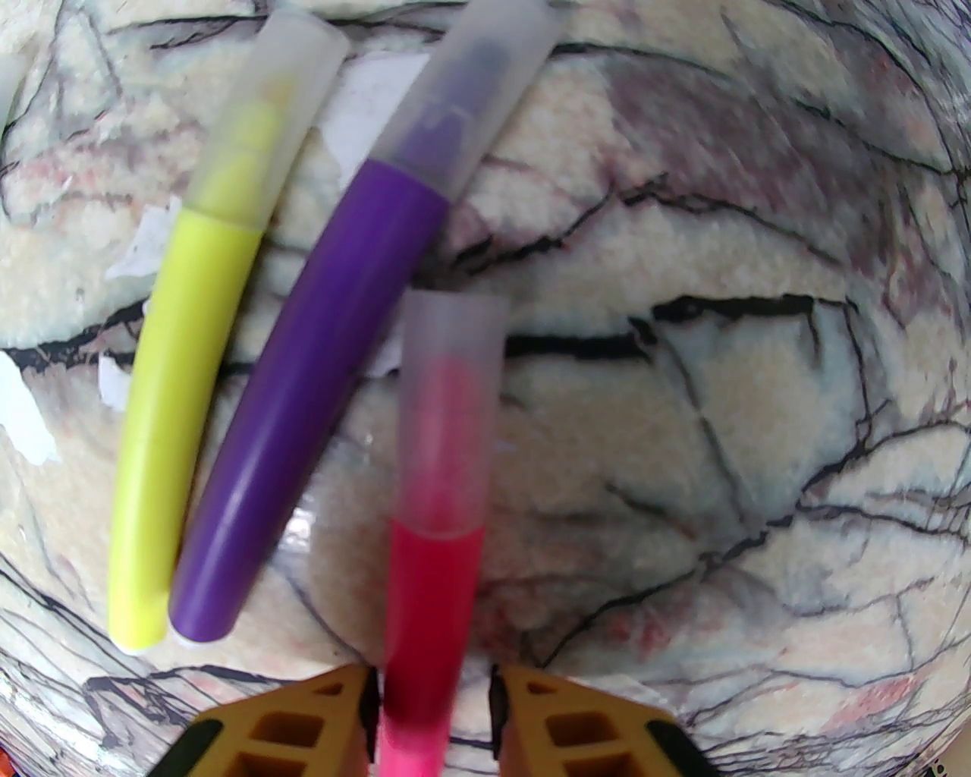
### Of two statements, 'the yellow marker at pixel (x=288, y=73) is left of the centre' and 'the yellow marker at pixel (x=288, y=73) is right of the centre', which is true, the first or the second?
The first.

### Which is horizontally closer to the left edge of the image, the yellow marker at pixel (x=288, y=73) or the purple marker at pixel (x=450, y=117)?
The yellow marker.

